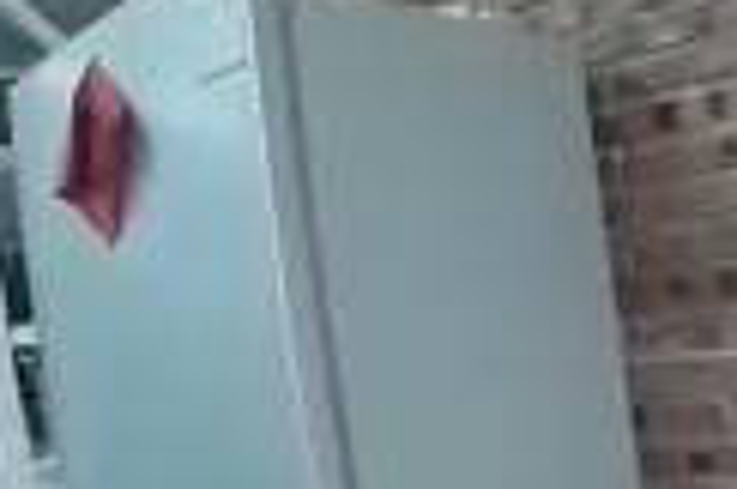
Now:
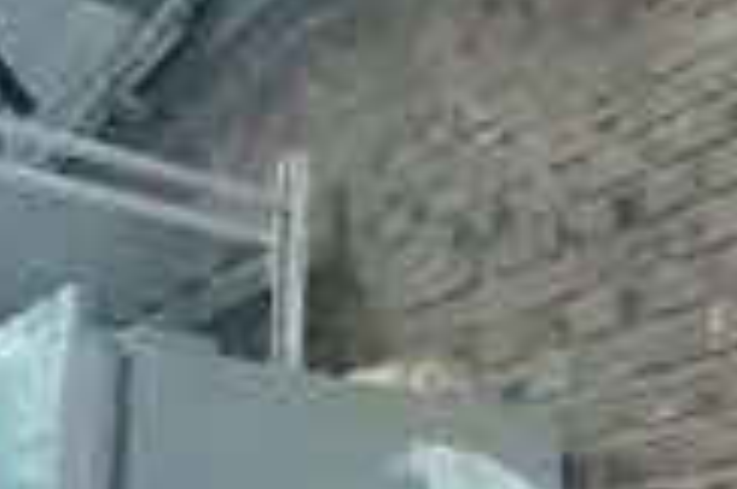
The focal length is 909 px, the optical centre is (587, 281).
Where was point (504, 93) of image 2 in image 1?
out of view
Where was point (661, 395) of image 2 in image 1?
[664, 24]
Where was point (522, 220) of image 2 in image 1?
out of view
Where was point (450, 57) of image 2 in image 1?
out of view
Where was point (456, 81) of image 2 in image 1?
out of view
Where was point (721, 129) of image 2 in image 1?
out of view
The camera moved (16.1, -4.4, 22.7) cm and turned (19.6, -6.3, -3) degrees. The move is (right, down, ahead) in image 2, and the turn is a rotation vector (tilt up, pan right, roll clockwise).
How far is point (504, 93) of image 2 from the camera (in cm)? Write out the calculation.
Same point in image 1: out of view, so can't triangulate
Estimated depth ≈ 127.4 cm
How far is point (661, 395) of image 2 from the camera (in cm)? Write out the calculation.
Same point in image 1: (664, 24)
Lens distortion: small
Corrected for the turn = (664, 24) rotated by (-19.6, 6.3, 3) degrees = (767, 347)
Parallax in x = 767 - 661 = 106 px
Pixels from centre = 767 - 587 = 180 px
Depth = (focal length × move right - pixels from centre × move ahead) / parallax = (909 × 16.1 - 180 × 22.7) / 106 = (14634.9 - 4086) / 106 = 10548.9 / 106 = 99.5 cm
